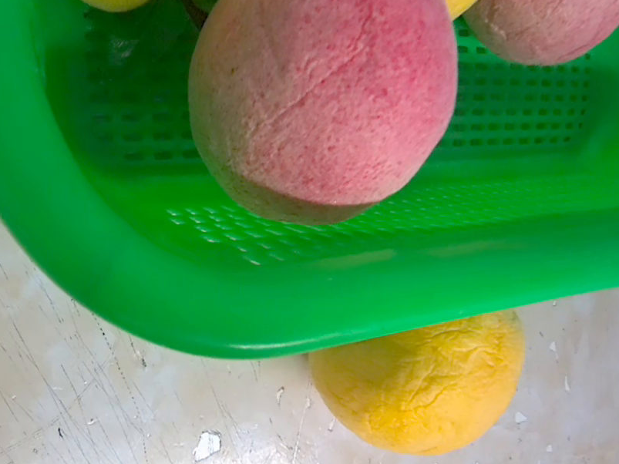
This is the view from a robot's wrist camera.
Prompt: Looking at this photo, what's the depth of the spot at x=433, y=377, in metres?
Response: about 0.192 metres

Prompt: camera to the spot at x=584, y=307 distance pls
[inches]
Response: about 14.1 inches

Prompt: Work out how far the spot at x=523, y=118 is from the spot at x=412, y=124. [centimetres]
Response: about 18.7 centimetres

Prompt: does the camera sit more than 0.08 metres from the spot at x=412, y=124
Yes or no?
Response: yes

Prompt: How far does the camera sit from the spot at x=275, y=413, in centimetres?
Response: about 23.1 centimetres

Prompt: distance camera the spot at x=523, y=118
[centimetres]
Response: about 30.9 centimetres

